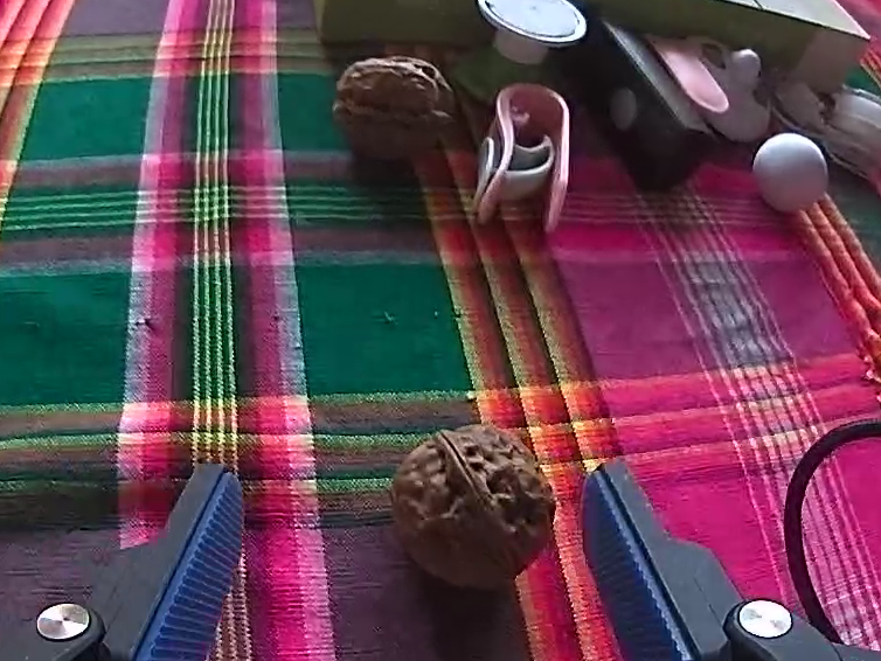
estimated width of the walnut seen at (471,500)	3 cm
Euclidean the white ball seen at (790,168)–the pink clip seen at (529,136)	9 cm
